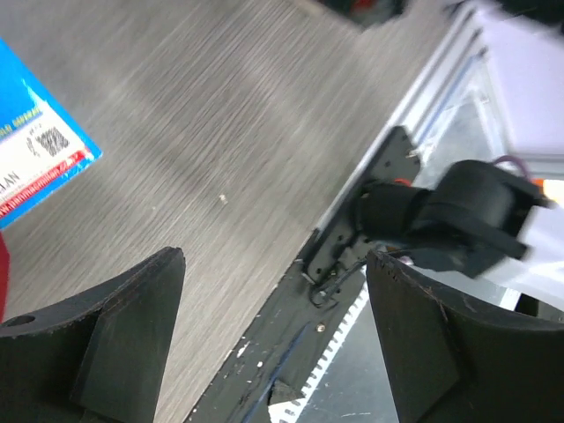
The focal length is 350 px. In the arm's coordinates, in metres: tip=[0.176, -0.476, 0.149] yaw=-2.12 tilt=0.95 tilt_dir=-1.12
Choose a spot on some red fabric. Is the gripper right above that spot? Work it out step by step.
Red fabric: at (4, 257)
Going straight down, the gripper lands at: (170, 220)
Offset right in the image ≈ -0.095 m
Offset up in the image ≈ -0.011 m
Image right, in the arm's axes = (cos(yaw), sin(yaw)) = (cos(-2.12), sin(-2.12)) = (-0.522, -0.853)
Image up, in the arm's axes = (-sin(yaw), cos(yaw)) = (0.853, -0.522)
Move = offset right * image right + offset up * image up = -0.095 * (-0.522, -0.853) + (-0.011) * (0.853, -0.522) = (0.040, 0.087) m
Target = tip + move = (0.176, -0.476) + (0.040, 0.087) = (0.216, -0.389) m
Distance to move = sqrt(0.040^2 + 0.087^2) = 0.096 m
Lined up (within 0.02 m)? 0.096 >= 0.02, so no
